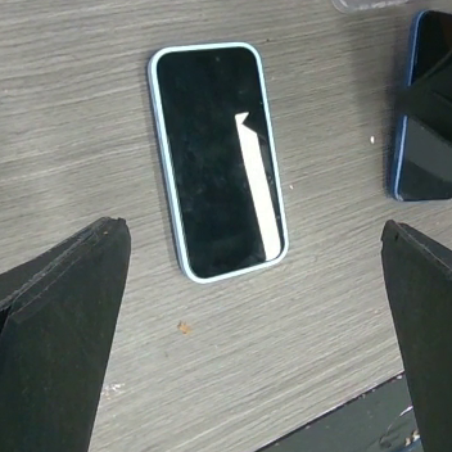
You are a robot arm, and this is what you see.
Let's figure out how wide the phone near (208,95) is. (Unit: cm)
roughly 7.7 cm
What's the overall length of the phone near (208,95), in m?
About 0.150 m, I think.
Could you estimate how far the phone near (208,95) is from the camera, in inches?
Maybe 12.7 in.
